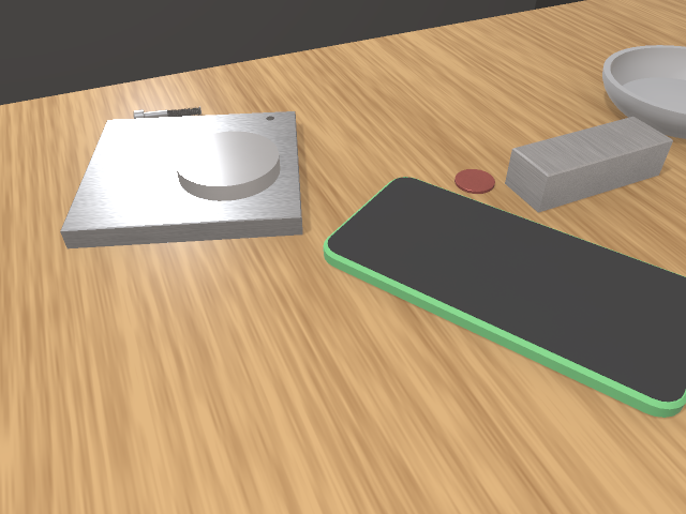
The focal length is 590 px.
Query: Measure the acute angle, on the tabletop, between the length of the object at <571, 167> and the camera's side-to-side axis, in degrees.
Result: 24
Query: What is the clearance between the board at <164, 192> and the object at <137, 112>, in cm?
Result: 0.8
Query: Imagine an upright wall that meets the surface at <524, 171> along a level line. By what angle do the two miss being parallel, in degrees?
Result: 0
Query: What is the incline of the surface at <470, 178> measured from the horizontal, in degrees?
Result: 0
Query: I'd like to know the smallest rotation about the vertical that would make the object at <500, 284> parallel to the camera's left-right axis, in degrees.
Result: 35
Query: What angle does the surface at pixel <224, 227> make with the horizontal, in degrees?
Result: 89
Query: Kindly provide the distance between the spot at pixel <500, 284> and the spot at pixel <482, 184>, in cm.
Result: 8.4
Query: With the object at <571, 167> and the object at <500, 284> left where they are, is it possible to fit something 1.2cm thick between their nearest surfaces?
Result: yes
